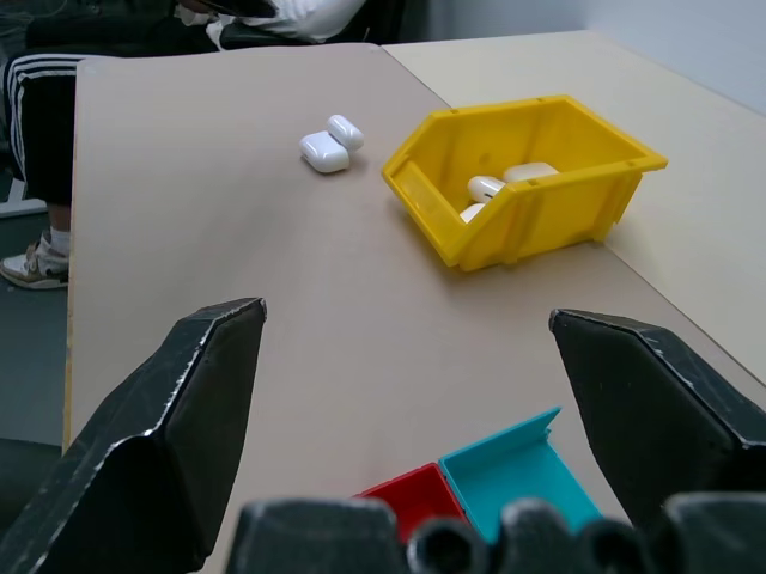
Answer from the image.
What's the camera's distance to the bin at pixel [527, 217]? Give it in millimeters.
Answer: ~312 millimeters
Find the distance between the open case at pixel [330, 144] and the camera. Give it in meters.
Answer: ~0.431 meters
